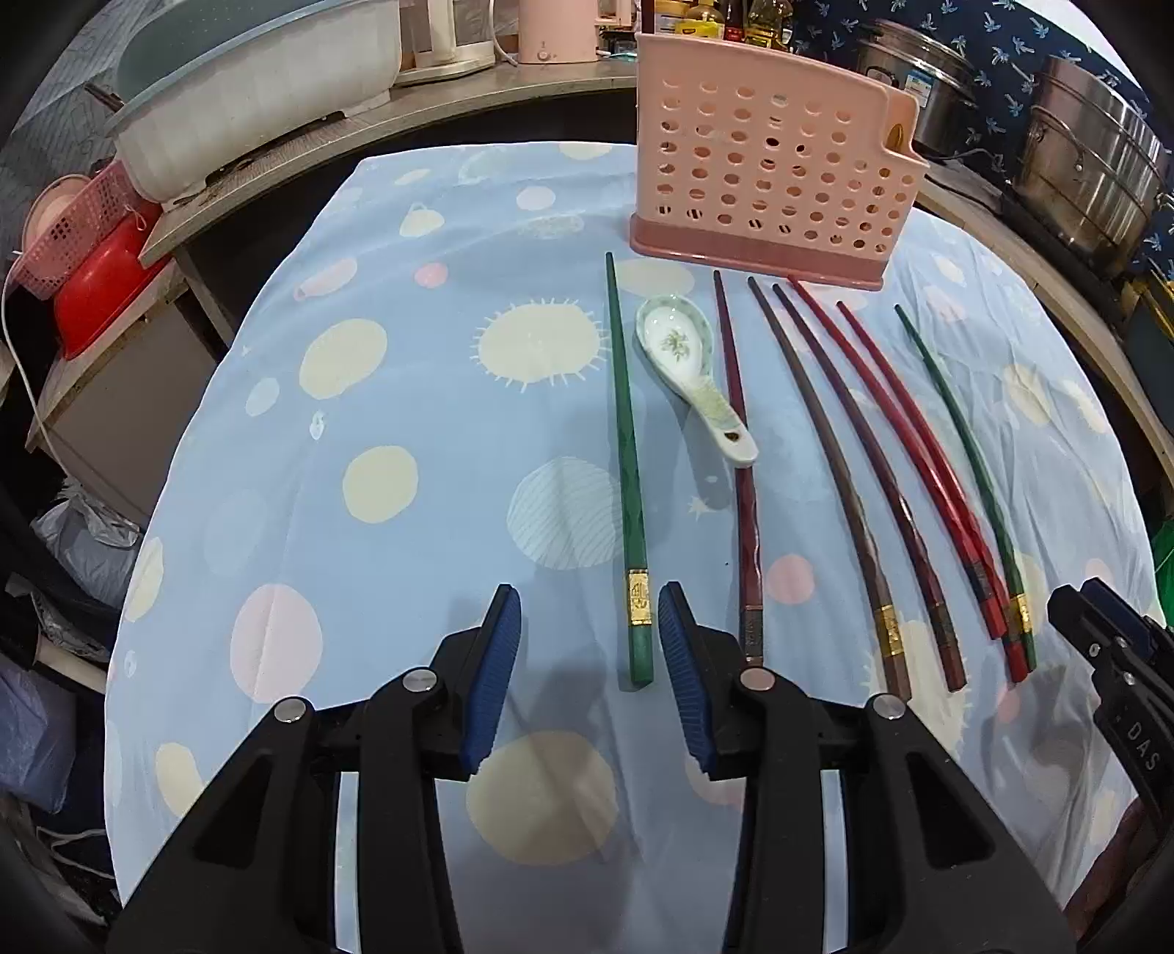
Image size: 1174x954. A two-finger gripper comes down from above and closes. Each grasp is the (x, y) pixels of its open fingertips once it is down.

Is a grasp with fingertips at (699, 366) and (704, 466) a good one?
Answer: No

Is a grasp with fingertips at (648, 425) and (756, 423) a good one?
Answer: Yes

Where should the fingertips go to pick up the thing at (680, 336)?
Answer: [[639, 417], [759, 407]]

